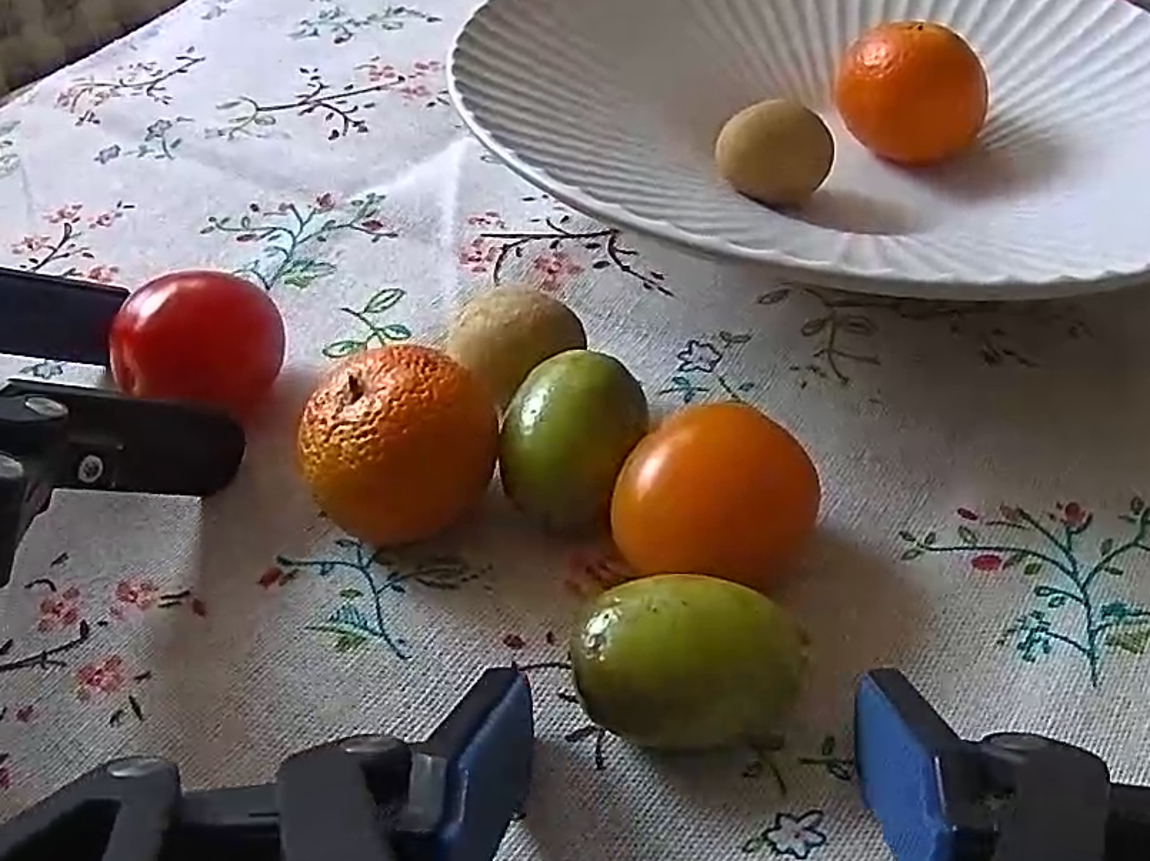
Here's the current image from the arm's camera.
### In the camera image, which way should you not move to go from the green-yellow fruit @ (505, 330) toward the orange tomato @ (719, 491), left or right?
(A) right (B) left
B

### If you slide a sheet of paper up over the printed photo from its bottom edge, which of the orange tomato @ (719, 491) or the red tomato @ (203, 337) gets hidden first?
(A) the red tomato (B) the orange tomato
B

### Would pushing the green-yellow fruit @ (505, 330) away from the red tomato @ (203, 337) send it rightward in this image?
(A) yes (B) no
A

